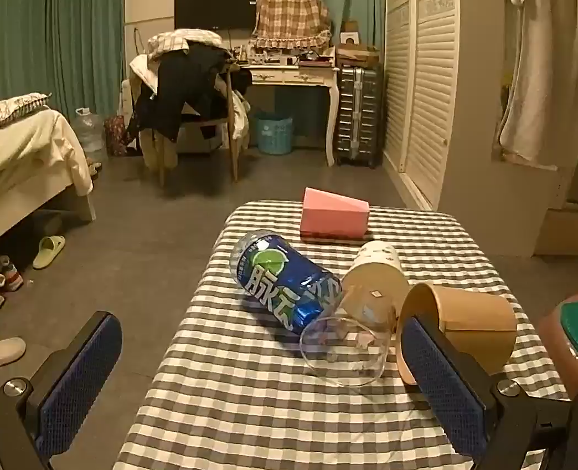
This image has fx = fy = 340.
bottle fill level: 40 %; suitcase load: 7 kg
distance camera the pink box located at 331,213 46.0 centimeters
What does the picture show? A robot gripper faces a checked cloth holding a bottle, some cups and a pink block in a bedroom.
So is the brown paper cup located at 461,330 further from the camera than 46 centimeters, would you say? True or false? false
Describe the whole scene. In the foreground, a blue bottle, a clear cup, other cups and a pink block sit on a checked cloth between two dark gripper fingers. Behind them is a bedroom with a bed on the left, a chair piled with clothes, a desk and a dark suitcase. Slippers and shoes lie on the grey floor.
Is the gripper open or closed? The gripper is open.
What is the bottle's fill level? 40 %
